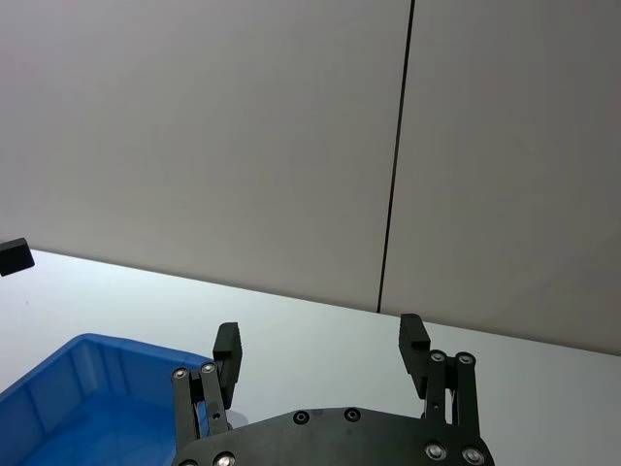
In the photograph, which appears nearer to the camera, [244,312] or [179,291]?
[244,312]

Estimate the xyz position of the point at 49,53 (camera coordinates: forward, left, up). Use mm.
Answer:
(571, 390, 271)

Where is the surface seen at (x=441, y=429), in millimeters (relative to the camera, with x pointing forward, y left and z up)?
(100, -35, -52)

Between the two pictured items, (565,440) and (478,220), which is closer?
(565,440)

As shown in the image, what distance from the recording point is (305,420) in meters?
0.10

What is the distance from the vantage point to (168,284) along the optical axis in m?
0.63

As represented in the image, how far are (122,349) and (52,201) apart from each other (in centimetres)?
44.2

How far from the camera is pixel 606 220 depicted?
0.45 meters

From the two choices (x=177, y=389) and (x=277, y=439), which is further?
(x=177, y=389)

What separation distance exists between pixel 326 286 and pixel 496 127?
318mm

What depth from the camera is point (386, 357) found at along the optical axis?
0.48 metres

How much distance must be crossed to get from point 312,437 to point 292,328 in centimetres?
44.2

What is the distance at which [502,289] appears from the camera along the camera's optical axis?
0.51 meters

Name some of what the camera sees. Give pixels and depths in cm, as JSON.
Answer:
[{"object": "box", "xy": [96, 342], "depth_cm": 39.0}]

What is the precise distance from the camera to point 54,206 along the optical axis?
0.69 m

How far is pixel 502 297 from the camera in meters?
0.52

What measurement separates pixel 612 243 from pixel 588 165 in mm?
102

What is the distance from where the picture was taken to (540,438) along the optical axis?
38.2cm
